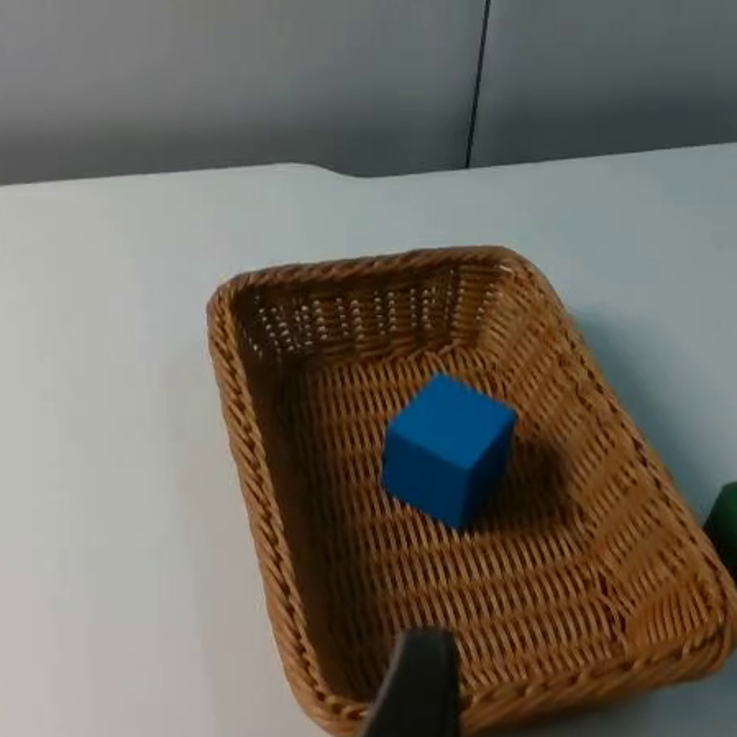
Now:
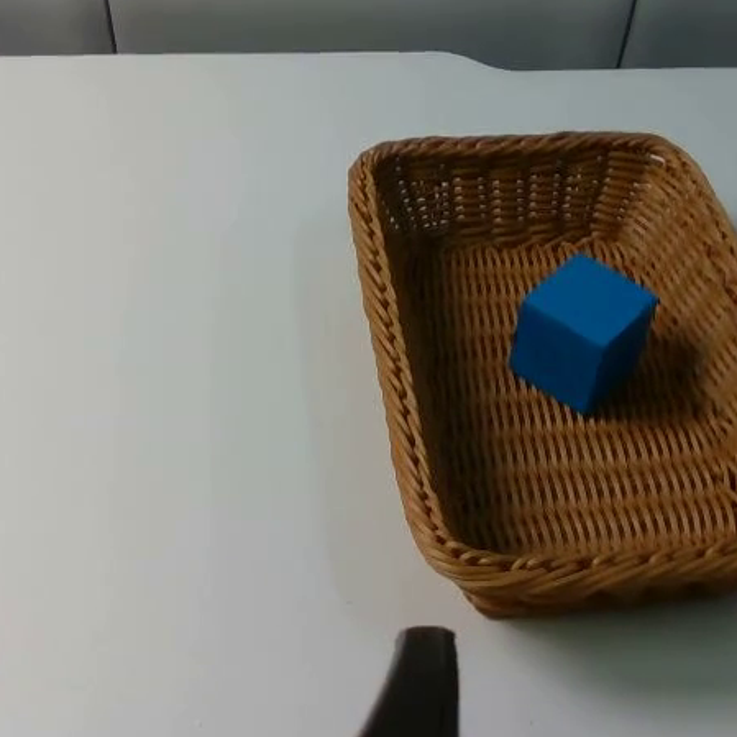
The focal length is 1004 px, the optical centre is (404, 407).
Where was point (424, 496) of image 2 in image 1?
[301, 649]
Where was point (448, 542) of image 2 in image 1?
[329, 697]
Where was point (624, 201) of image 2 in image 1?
[479, 309]
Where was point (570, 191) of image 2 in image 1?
[427, 303]
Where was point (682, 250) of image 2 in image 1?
[536, 357]
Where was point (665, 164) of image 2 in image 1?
[513, 275]
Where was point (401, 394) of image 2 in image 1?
[272, 541]
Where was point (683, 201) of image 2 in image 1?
[533, 310]
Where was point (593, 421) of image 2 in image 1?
[467, 534]
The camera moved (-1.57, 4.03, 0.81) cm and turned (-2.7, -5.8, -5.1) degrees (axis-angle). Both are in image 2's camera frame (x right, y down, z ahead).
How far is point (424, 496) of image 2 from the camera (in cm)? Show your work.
Same point in image 1: (301, 649)
Lens distortion: small
Without the rotation = (301, 649) rotated by (2.7, 5.8, 5.1) degrees = (385, 593)
Disparity in y = 593 - 496 = 97 px
Pixels from centre = 593 - 407 = 186 px
Depth = (focal length · move down - pixels from centre · move ahead) / disparity = (1004 · 4.03 - 186 · 0.81) / 97 = (4046.12 - 150.66) / 97 = 3895.46 / 97 = 40.2 cm
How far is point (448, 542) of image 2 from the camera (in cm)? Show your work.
Same point in image 1: (329, 697)
Lens distortion: small
Without the rotation = (329, 697) rotated by (2.7, 5.8, 5.1) degrees = (408, 642)
Disparity in y = 642 - 542 = 100 px
Pixels from centre = 642 - 407 = 235 px
Depth = (focal length · move down - pixels from centre · move ahead) / disparity = (1004 · 4.03 - 235 · 0.81) / 100 = (4046.12 - 190.35) / 100 = 3855.77 / 100 = 38.6 cm
